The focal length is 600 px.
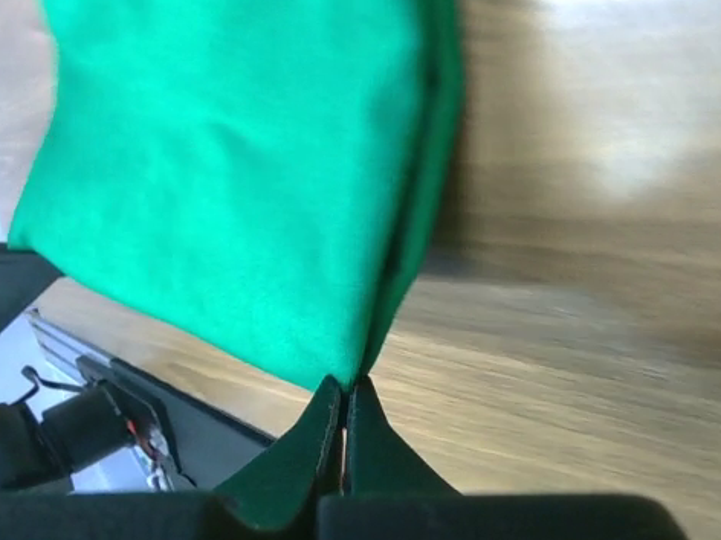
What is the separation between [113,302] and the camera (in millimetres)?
467

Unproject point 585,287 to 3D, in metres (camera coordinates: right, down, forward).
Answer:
(0.057, 0.005, 0.151)

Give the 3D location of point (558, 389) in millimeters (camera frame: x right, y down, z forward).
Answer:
(57, 35, 169)

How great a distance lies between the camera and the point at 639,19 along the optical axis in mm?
120

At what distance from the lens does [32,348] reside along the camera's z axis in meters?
0.768

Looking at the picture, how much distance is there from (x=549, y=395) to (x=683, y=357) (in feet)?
0.143

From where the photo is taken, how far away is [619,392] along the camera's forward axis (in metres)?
0.154

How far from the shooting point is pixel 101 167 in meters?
0.266

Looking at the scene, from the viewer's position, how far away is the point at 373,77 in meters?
0.156

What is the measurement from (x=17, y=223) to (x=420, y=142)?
231 mm

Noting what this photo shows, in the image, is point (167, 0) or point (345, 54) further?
point (167, 0)

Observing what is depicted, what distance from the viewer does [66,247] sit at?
0.269m

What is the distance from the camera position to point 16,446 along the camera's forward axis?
464 mm

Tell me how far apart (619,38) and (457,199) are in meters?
0.061

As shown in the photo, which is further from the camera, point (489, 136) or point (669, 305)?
point (489, 136)

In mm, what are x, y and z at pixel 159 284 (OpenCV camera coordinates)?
(-74, 6, 222)

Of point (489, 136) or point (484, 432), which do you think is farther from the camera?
point (484, 432)

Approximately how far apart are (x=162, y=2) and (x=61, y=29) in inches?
3.88

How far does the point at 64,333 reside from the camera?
64.7cm

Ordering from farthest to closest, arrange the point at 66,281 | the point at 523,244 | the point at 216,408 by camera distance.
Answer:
1. the point at 66,281
2. the point at 216,408
3. the point at 523,244

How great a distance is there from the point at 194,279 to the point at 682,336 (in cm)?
15.0

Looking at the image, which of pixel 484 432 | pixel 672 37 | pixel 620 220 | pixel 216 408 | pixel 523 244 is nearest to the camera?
pixel 672 37

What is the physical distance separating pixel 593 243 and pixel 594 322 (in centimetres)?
2.2
